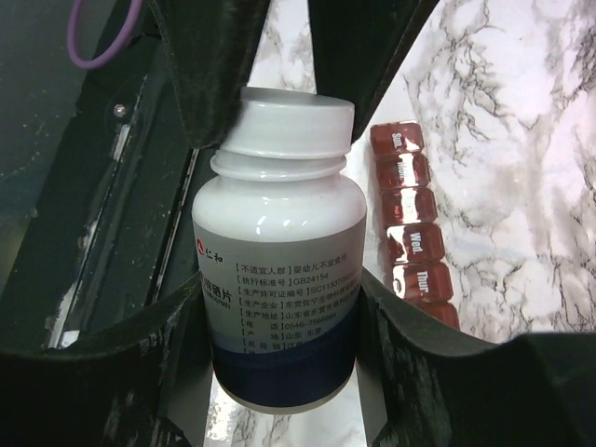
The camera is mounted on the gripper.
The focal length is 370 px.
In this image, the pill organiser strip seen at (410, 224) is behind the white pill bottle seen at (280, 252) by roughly 7.1 in.
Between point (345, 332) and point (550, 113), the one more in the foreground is point (345, 332).
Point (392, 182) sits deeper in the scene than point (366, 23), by 7.3 in.
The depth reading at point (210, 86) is 3.1 in.
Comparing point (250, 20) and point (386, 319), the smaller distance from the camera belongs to point (250, 20).
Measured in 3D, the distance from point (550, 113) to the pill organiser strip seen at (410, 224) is 6.6 in.
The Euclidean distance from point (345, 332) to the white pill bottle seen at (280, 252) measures 1.5 in.
